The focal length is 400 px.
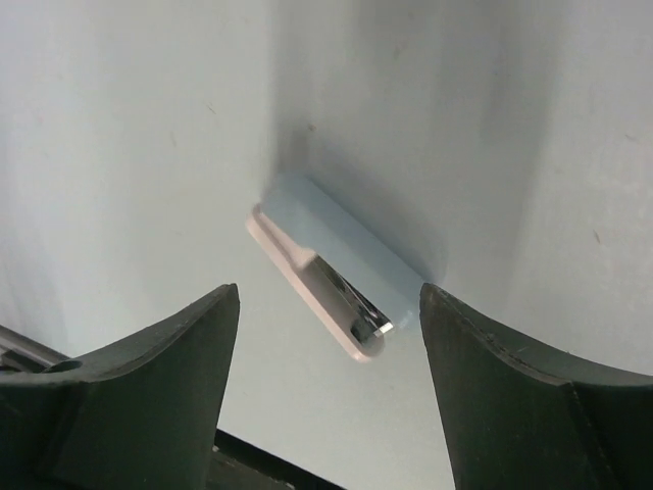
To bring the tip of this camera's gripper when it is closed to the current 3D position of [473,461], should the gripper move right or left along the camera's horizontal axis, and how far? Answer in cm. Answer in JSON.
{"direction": "right", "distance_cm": 3.5}

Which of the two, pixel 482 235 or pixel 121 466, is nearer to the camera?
pixel 121 466

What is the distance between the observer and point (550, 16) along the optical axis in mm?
154

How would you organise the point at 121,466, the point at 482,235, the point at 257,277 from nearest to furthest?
the point at 121,466 < the point at 482,235 < the point at 257,277

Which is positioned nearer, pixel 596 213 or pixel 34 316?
pixel 596 213

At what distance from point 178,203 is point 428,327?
0.679 feet

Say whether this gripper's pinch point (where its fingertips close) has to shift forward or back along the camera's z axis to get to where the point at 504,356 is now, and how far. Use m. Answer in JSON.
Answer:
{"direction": "back", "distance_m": 0.069}

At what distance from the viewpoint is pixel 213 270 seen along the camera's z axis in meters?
0.280

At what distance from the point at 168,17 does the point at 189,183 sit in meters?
0.099

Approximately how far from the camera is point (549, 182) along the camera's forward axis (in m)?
0.171

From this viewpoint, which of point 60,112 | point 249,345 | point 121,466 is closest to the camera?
point 121,466

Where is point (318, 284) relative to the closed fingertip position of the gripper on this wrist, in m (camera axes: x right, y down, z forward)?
(-0.006, 0.003, 0.070)

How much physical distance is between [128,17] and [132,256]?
171 mm

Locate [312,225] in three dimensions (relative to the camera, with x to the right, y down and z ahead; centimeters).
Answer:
(-1.0, -1.2, 20.7)

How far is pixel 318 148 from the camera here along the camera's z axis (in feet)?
0.707

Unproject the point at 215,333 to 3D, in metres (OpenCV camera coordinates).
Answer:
(-0.035, 0.026, 0.119)

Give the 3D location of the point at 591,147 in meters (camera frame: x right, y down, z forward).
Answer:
(0.106, -0.041, 0.160)

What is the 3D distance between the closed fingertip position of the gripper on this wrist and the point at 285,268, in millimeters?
72

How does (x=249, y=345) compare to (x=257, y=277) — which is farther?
(x=249, y=345)

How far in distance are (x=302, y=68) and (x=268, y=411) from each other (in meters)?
0.237

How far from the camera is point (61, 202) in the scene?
0.342 m

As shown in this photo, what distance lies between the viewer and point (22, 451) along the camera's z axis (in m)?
0.050

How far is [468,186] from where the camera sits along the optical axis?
0.611ft

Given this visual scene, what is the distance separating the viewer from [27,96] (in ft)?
1.060

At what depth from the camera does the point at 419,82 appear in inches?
7.20

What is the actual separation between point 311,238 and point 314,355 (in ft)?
0.303

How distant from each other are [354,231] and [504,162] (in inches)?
3.15
